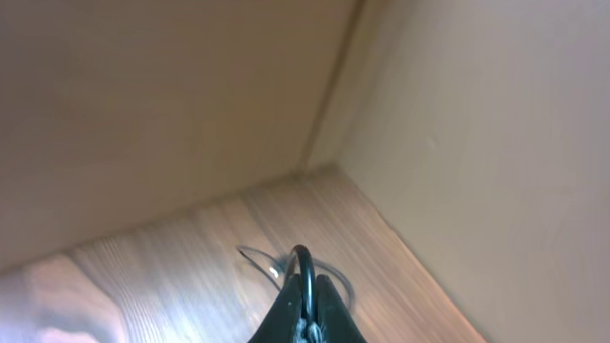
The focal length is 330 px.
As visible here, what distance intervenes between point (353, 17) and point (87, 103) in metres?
0.41

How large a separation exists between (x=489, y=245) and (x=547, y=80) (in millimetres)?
296

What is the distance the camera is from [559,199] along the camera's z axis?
47.0 cm

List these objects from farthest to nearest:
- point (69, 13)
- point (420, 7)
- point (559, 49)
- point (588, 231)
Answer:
point (420, 7) → point (588, 231) → point (559, 49) → point (69, 13)

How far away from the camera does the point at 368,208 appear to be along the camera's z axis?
31.81 inches

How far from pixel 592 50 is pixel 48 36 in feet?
2.01

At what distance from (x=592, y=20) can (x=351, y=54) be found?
0.34m

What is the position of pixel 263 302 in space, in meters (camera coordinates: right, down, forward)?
(-0.074, 0.235, 0.588)

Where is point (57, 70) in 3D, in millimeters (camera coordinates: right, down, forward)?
(-260, -106, 349)

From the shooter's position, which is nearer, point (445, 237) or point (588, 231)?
point (588, 231)

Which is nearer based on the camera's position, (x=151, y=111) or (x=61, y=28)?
(x=61, y=28)

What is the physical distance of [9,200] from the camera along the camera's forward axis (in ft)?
1.39

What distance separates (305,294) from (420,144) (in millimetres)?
613

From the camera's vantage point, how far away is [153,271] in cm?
57.8

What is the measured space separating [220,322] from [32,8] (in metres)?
0.48

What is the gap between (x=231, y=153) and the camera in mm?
592

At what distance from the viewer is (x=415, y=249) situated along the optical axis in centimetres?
72.8

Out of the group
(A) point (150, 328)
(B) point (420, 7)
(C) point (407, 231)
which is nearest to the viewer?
(A) point (150, 328)

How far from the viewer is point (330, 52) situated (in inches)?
22.00

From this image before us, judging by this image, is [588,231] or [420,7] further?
[420,7]

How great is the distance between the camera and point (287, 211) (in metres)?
0.74

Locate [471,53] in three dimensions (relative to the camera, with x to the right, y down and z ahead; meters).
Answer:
(0.266, -0.189, 0.514)

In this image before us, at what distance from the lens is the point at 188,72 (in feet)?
1.43
